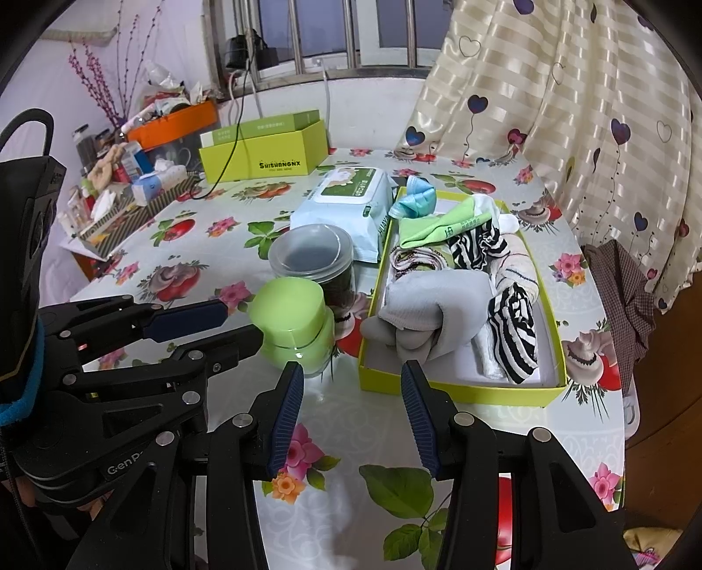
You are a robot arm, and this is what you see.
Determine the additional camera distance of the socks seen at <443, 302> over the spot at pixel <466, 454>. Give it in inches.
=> 3.8 in.
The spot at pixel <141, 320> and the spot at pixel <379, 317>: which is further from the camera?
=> The spot at pixel <379, 317>.
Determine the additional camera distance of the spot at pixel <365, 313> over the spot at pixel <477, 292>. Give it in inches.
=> 2.6 in.
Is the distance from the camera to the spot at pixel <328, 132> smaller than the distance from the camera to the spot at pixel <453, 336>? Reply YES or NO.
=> NO.
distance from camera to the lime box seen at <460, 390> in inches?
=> 6.2 in.
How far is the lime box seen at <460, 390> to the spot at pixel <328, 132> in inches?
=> 26.1 in.
